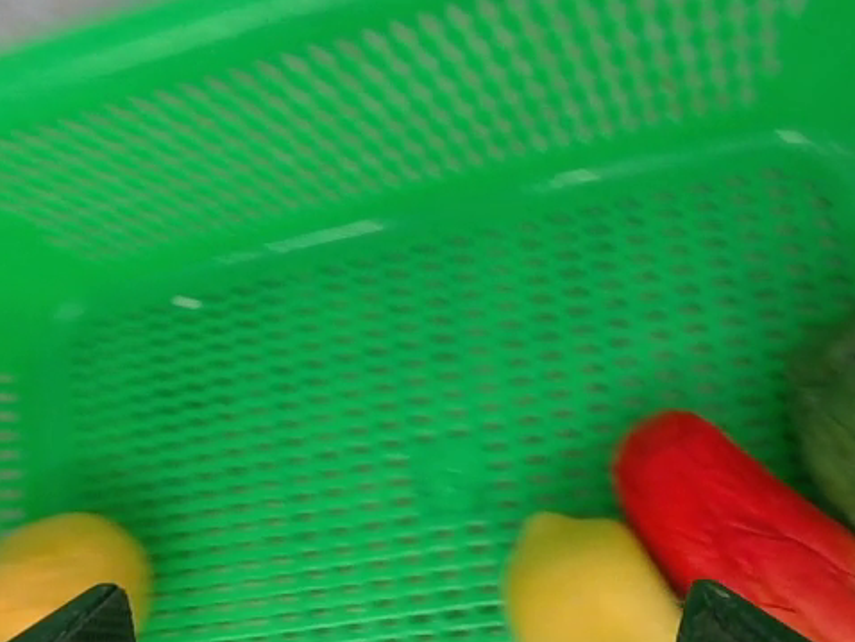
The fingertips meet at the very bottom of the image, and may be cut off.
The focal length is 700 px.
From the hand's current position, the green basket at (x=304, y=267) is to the left.
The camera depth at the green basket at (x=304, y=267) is 25.8 cm.
